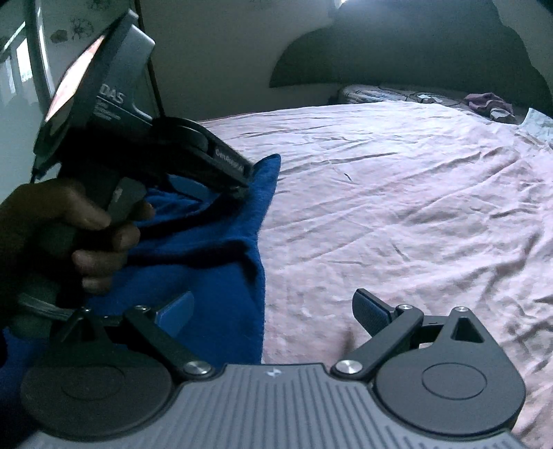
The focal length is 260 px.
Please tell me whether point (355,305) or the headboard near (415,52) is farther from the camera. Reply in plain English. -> The headboard near (415,52).
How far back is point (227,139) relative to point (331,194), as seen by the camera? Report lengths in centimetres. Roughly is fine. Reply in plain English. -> Around 22 cm, I think.
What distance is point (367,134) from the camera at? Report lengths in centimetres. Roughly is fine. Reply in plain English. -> The depth is 43 cm.
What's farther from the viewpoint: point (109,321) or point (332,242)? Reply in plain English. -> Point (332,242) is further.
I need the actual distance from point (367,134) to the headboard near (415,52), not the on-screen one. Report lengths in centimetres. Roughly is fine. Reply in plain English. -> Somewhere around 122 cm.
